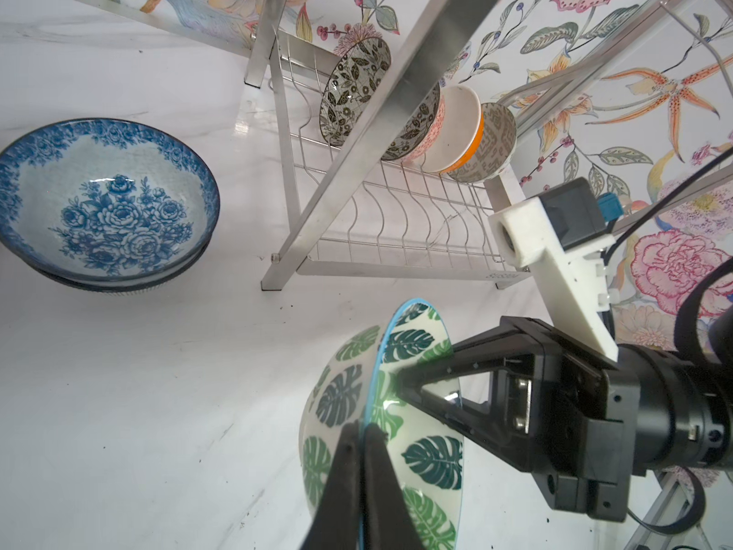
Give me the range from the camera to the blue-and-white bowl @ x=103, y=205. It's roughly 22.5 cm from the lens.
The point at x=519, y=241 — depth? Approximately 15.7 cm.
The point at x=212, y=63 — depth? About 36.7 cm from the camera.
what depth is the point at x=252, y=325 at Maybe 28.2 cm.
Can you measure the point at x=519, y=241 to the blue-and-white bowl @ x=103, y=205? Just about 28.3 cm.
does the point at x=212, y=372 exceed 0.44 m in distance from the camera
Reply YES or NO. NO
